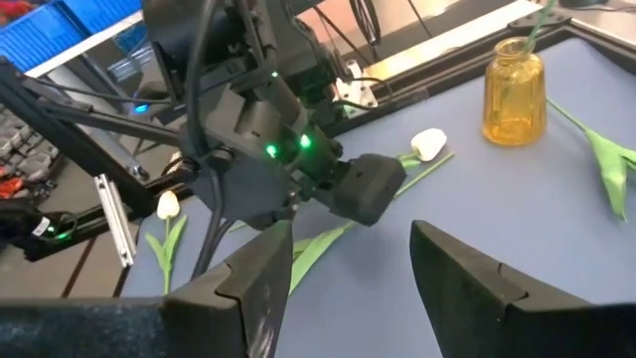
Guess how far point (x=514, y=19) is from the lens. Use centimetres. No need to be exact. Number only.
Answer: 54
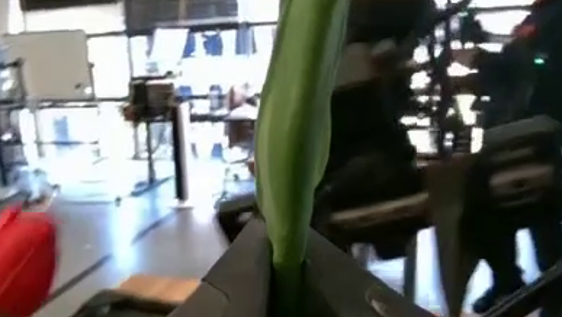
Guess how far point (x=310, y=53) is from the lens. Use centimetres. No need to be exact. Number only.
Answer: 9
